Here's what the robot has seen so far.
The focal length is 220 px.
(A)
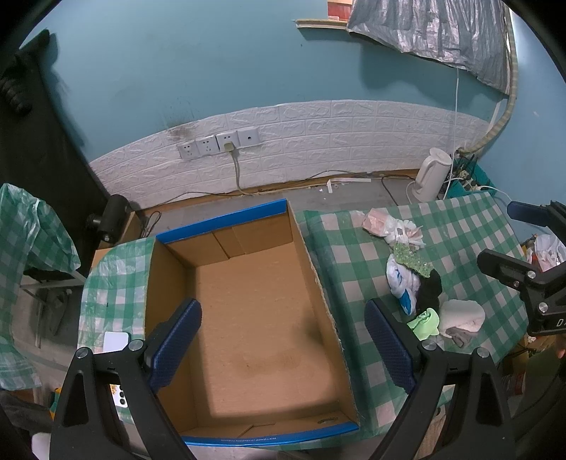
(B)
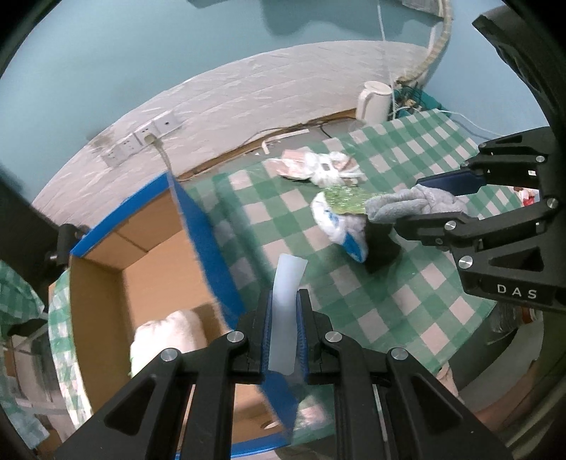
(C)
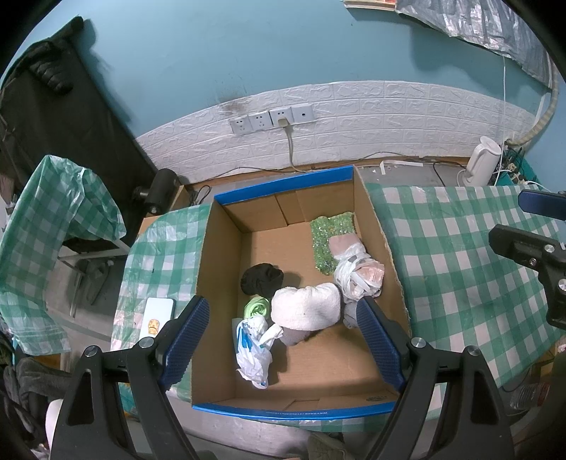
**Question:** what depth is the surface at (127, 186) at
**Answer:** 80.1 centimetres

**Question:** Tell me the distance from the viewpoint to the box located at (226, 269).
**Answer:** 33.3 centimetres

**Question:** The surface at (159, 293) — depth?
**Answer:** 39.6 centimetres

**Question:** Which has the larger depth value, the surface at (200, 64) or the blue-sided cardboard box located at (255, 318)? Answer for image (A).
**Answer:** the surface at (200, 64)

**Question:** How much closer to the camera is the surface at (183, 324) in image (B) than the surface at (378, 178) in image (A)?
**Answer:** 80.2 centimetres

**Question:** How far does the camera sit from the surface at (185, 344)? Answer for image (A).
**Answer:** 8.6 centimetres

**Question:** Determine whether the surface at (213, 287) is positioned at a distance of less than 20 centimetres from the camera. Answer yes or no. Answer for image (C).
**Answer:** no

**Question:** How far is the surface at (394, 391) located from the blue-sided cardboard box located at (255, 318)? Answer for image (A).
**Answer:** 25.4 centimetres

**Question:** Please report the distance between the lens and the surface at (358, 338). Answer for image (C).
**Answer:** 26.9 centimetres

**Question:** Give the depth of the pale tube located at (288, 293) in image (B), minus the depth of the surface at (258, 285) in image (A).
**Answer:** -24.7 centimetres

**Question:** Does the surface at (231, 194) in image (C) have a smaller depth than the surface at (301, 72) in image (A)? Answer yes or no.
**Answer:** yes

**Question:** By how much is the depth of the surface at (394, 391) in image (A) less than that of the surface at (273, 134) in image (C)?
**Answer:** 60.8 centimetres

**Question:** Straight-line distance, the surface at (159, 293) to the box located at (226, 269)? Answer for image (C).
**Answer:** 19.4 centimetres

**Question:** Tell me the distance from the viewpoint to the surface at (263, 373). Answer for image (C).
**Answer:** 22.3 centimetres

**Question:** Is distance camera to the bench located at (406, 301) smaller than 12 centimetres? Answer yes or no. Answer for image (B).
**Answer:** no

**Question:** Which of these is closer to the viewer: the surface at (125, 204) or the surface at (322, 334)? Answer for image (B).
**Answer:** the surface at (322, 334)

